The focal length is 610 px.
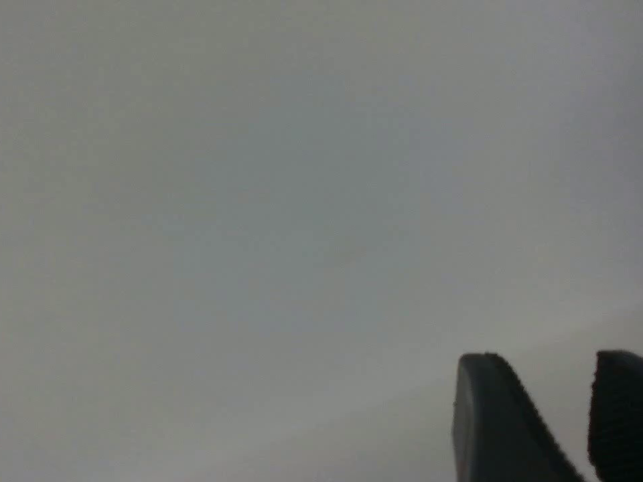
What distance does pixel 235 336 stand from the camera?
617mm

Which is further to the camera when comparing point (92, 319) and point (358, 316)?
point (358, 316)

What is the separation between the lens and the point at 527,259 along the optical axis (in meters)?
0.63

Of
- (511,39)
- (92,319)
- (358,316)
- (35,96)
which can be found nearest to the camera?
(35,96)

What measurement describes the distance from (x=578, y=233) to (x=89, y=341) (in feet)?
1.64

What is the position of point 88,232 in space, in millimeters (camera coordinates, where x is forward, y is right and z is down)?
(543, -210, -8)

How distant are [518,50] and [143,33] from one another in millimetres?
313

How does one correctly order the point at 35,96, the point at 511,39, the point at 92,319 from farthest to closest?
the point at 92,319 > the point at 511,39 > the point at 35,96

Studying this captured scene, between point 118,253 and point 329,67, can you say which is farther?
point 118,253

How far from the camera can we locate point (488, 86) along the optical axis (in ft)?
1.78

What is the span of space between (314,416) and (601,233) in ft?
1.18

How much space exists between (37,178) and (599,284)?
22.18 inches

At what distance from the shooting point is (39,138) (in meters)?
0.50

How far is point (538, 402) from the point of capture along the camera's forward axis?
614 mm

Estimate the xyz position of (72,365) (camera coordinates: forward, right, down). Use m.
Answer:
(0.602, -0.249, 0.125)

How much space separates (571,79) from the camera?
0.55 metres

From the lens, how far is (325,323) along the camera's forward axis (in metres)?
0.63

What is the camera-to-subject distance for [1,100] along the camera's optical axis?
0.48 m

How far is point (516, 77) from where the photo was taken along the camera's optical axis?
21.40 inches

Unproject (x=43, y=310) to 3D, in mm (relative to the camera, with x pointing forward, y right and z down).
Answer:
(571, -263, 67)

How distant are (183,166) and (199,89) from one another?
69 millimetres

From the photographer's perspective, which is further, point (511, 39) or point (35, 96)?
point (511, 39)

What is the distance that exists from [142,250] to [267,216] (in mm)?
120
